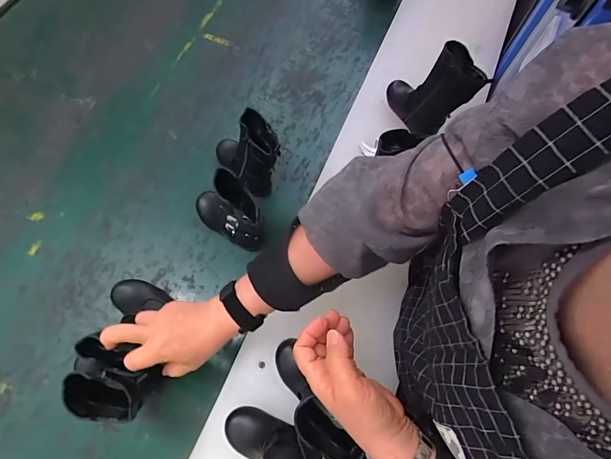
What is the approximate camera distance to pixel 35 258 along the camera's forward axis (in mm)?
657

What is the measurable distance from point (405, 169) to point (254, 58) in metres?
0.669

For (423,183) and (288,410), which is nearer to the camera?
(423,183)

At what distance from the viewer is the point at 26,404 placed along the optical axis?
568 millimetres

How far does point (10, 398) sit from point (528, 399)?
2.328 feet

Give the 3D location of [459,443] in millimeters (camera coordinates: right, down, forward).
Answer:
(118, 164, 280)

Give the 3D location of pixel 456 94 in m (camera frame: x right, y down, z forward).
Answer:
(0.241, -0.216, 0.584)

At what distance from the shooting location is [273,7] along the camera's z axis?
89.8cm

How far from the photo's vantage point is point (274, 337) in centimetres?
56.2

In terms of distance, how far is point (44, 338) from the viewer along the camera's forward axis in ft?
1.976

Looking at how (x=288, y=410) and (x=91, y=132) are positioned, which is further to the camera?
(x=91, y=132)

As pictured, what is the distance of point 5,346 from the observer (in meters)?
0.597

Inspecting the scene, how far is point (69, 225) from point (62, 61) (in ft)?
1.373

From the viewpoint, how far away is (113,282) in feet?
2.091

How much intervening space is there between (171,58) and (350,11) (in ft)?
1.486

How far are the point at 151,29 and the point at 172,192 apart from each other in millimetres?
417

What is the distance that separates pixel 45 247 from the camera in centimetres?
66.5

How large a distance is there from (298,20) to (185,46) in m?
0.281

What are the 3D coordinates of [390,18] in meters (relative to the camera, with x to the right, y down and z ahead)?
(0.211, -0.526, 0.908)

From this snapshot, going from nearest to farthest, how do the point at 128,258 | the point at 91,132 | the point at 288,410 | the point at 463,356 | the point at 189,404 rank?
the point at 463,356 < the point at 288,410 < the point at 189,404 < the point at 128,258 < the point at 91,132

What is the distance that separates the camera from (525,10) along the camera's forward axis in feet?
2.534

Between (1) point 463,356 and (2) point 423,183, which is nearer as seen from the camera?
(1) point 463,356

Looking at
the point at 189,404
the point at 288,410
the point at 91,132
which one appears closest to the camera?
the point at 288,410
